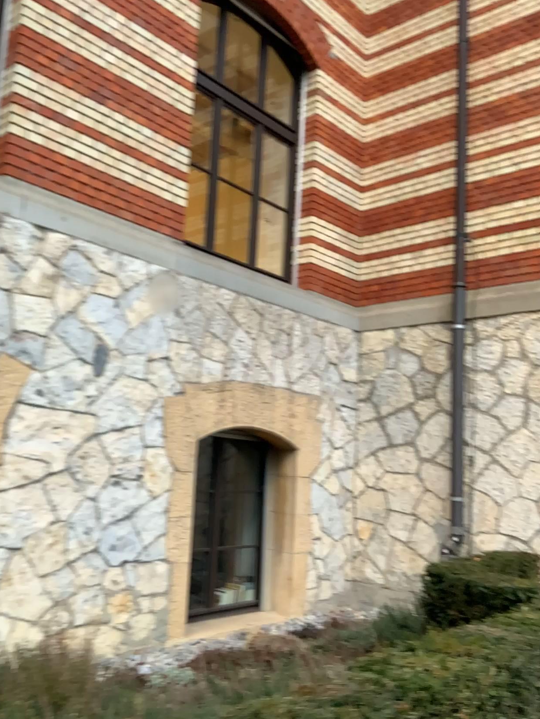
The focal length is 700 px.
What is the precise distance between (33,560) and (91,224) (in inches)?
91.1

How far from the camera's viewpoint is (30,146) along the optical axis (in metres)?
4.73

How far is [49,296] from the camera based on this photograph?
4648mm

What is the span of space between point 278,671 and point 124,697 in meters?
0.75

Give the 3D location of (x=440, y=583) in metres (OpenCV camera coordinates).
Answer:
(0.98, 1.29, 4.00)

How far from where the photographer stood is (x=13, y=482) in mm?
4344

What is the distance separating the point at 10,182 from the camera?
456 centimetres

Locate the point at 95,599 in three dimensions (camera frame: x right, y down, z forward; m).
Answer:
(-1.20, 1.65, 4.74)

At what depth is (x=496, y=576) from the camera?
12.9 ft

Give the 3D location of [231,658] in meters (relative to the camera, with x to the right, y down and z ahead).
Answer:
(-0.21, 1.70, 3.93)

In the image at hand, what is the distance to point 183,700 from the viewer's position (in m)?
3.08

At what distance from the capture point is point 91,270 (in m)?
4.93

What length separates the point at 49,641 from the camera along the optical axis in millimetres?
4414

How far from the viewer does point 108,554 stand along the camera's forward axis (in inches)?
191

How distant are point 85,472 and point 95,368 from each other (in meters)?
0.72
